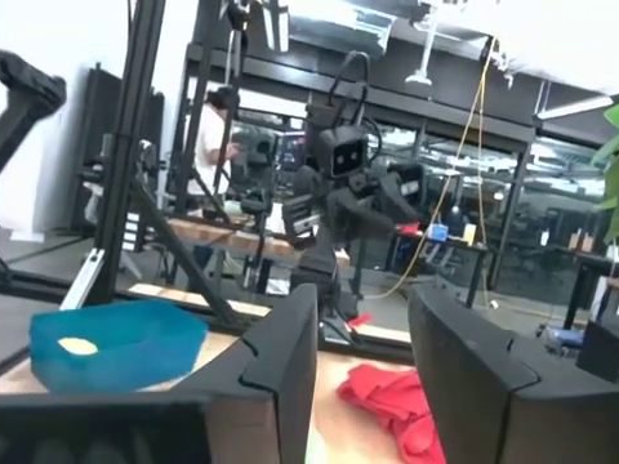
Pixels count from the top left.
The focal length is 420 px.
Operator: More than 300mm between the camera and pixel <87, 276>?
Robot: yes
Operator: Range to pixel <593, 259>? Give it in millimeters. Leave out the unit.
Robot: 3638
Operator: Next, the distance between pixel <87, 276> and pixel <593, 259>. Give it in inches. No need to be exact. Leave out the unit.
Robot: 164
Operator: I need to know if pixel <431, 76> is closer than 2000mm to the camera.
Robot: no
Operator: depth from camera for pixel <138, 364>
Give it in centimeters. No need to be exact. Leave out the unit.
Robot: 51
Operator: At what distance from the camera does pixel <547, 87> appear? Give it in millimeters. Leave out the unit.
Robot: 4250
